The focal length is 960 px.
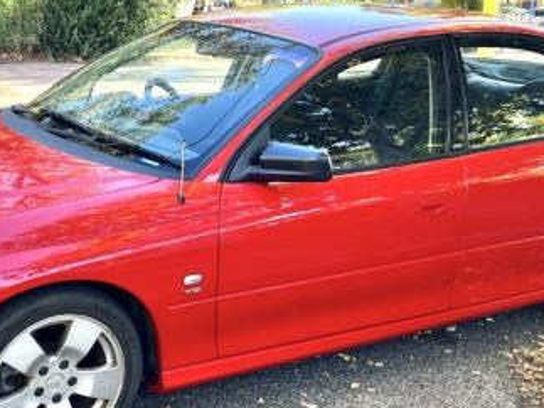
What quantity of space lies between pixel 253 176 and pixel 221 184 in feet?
0.43

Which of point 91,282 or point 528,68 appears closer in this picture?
point 91,282

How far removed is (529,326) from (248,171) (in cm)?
220

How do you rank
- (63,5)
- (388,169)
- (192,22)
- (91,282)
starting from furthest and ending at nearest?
(63,5)
(192,22)
(388,169)
(91,282)

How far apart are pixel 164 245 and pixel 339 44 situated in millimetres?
1198

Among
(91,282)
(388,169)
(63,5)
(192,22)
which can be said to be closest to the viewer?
(91,282)

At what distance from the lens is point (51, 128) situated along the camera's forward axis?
4061mm

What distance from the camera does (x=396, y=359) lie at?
453cm

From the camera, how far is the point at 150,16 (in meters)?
20.0

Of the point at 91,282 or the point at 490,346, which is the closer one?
the point at 91,282

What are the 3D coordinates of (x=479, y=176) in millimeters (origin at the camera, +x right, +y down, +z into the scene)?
(888, -121, 4195)

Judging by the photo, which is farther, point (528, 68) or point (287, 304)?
point (528, 68)

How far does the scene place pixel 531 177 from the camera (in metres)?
4.38

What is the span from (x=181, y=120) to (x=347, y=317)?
105cm

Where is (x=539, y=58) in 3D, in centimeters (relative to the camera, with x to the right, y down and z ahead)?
(127, -70, 465)

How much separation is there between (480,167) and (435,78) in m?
0.43

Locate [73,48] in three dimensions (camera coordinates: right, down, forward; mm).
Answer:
(-3881, -3043, 18491)

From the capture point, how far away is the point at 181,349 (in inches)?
138

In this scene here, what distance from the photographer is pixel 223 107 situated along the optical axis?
3775mm

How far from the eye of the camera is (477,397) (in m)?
4.24

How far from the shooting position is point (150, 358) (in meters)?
3.50

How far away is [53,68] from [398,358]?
13.2 metres

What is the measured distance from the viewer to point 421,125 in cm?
413
